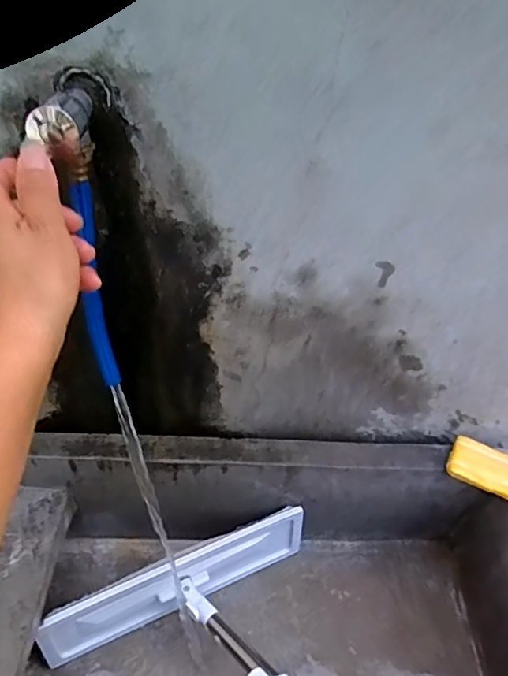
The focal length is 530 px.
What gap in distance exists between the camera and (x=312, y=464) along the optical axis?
0.65 meters

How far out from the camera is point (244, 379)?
1.988 feet

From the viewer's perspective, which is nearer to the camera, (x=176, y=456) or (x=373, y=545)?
(x=176, y=456)

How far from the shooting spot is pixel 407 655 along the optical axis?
0.67 m

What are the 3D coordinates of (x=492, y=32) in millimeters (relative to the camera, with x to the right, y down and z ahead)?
(165, -212, 367)

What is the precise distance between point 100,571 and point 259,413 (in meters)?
0.31

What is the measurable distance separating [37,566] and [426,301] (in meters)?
0.51

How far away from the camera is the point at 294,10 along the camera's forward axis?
355mm

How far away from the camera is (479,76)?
0.39 metres

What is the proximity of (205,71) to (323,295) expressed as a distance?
0.23 m

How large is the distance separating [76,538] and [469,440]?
0.54 meters

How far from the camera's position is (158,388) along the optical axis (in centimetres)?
61.3

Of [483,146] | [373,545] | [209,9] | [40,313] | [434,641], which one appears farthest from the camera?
[373,545]

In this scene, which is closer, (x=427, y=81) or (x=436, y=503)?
(x=427, y=81)

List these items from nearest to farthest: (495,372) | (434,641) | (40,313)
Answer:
(40,313), (495,372), (434,641)

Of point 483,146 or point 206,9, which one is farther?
point 483,146

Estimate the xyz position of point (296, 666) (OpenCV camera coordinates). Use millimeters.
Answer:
(52, 405, 653)

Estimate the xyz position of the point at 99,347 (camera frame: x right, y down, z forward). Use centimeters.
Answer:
(-13.8, 0.9, 47.2)

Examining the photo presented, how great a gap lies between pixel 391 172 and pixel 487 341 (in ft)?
0.79

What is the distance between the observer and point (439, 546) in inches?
30.96

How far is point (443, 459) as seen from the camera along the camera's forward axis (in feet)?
2.16

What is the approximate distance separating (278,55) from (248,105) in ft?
0.13

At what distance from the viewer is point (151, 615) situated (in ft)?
2.12
